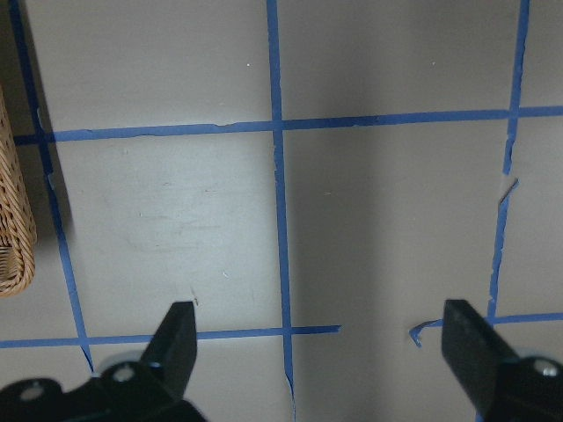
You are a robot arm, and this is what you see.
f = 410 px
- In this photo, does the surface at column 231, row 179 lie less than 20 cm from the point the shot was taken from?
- No.
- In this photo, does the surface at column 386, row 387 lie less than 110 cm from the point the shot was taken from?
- Yes.
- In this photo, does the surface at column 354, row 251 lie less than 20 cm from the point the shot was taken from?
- No.
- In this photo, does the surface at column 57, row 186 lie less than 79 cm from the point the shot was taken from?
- Yes.
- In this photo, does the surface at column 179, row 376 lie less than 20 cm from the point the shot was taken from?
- Yes.
